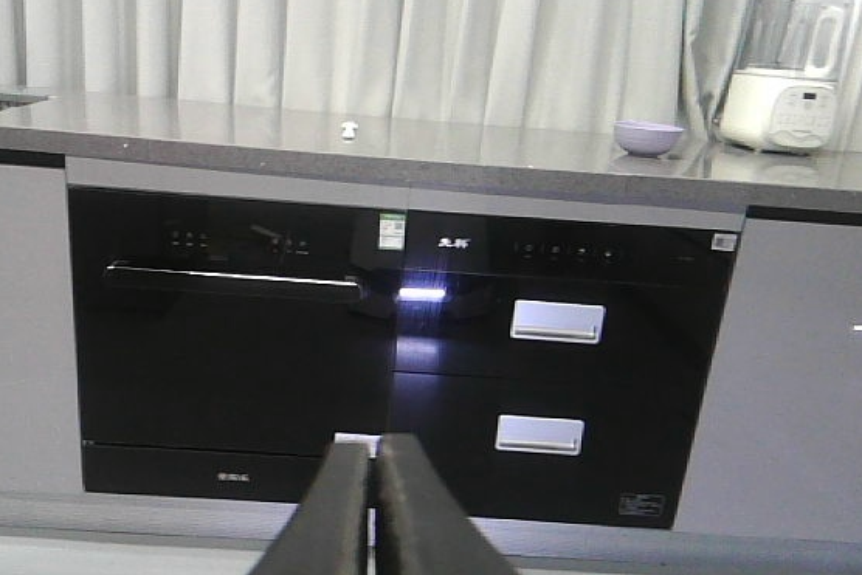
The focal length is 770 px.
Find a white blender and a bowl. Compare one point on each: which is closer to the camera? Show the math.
White blender: pixel (785, 64), depth ≈ 173.9 cm
Bowl: pixel (648, 138), depth ≈ 148.3 cm
Depths: 148.3 < 173.9
Closer to the camera: bowl
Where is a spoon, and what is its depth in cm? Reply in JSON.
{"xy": [349, 123], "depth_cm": 159.7}
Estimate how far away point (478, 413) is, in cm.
147.5
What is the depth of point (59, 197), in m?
1.319
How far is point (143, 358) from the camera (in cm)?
141.9
